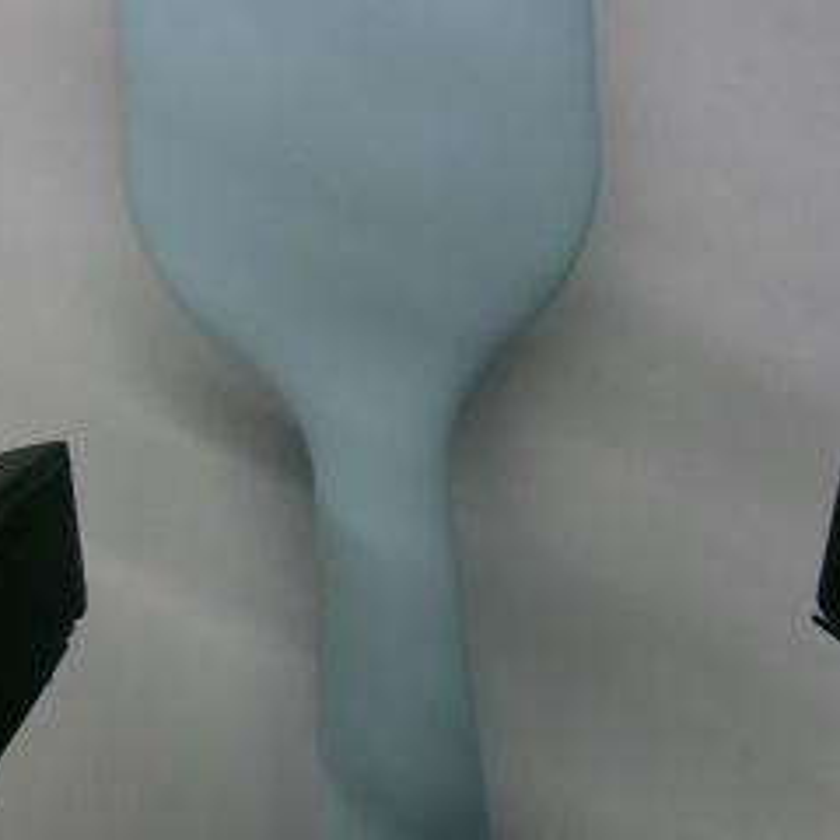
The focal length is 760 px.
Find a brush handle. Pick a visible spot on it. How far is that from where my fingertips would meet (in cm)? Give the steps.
Where the fingertips would meet: at (440, 463), depth ~ 11.2 cm
Brush handle: at (400, 729), depth ~ 10.6 cm
Ahead = object depth - fingertip depth = 10.6 - 11.2 = -0.6 cm
Right of the fingertips ~ -0.6 cm
Down from the fingertips ~ 3.7 cm
Distance = sqrt(ahead**2 + right**2 + down**2) = sqrt((-0.6)**2 + (-0.6)**2 + 3.7**2) = 3.8 cm
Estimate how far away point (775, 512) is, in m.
0.14
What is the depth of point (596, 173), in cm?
11.2
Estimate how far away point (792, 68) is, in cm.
15.0
